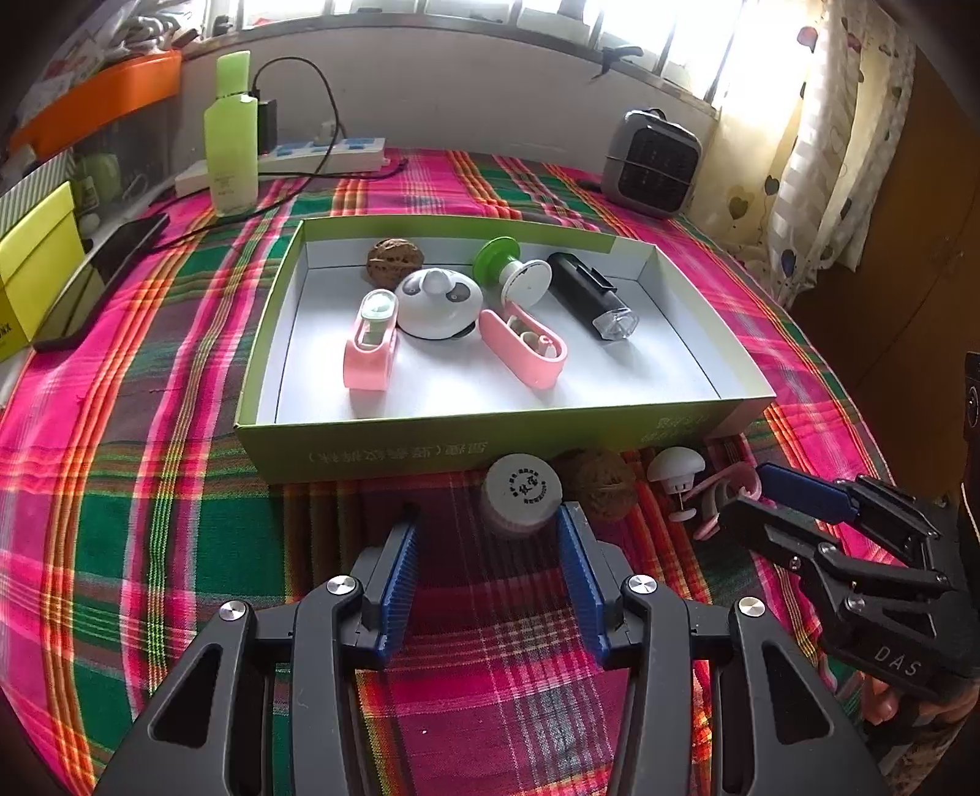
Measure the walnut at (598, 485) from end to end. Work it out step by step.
Actual size: about 2.8 cm
Endpoints: (588, 449), (610, 523)
Apparent size = sqrt((610 - 588)^2 + (523 - 449)^2) = 77 px
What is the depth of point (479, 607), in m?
0.112
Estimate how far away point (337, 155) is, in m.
0.301
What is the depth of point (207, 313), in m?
0.166
